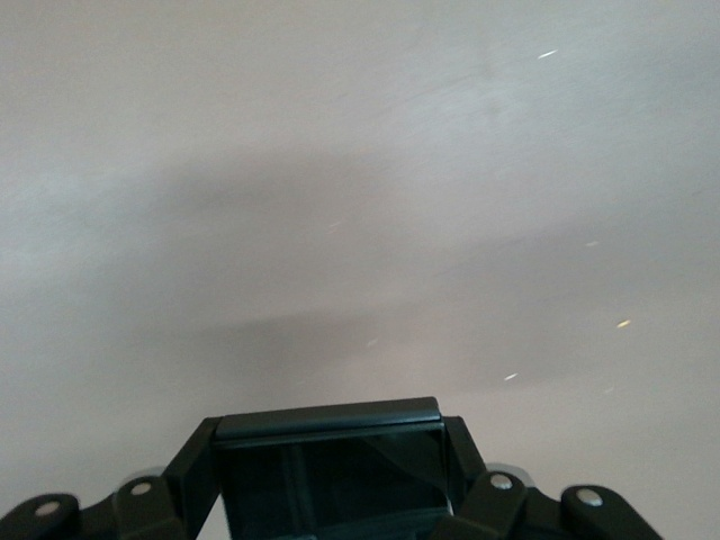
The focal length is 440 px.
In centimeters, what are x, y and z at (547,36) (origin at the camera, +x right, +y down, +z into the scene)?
(10.4, -13.3, 24.3)

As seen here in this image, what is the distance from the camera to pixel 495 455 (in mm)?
314

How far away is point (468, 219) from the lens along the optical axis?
270mm

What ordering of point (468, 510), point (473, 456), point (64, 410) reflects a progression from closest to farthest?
point (468, 510)
point (473, 456)
point (64, 410)

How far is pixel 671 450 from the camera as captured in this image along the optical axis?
31.6 cm

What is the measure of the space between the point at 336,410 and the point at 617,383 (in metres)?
0.25

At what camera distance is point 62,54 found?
0.789ft

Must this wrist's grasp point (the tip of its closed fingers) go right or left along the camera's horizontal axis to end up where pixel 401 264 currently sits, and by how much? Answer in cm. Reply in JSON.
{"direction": "right", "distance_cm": 3.5}

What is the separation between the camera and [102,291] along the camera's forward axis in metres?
0.28

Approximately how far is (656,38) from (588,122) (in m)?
0.06

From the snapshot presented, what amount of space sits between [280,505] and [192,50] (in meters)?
0.23

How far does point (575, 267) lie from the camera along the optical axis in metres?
0.28

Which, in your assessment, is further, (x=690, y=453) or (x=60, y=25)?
(x=690, y=453)

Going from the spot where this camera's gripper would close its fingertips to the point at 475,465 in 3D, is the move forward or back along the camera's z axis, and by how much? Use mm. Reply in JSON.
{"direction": "back", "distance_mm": 45}

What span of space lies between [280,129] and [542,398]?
0.817 feet

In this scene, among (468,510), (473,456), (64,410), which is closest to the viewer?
(468,510)

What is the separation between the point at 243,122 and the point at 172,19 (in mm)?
64

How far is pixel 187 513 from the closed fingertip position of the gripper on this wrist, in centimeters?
5.9

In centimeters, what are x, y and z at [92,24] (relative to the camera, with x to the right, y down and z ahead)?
(-14.8, -13.6, 23.7)

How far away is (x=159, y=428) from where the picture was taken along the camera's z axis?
0.993 ft

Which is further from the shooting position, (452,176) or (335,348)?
(335,348)

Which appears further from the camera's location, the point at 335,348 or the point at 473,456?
the point at 335,348

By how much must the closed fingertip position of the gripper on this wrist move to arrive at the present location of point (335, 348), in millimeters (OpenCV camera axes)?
(-7, -9, 126)

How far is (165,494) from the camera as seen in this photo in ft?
0.35

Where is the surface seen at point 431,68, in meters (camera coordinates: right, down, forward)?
(0.039, -0.116, 0.246)

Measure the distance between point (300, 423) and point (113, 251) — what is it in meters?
0.20

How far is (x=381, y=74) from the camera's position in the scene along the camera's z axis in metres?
0.25
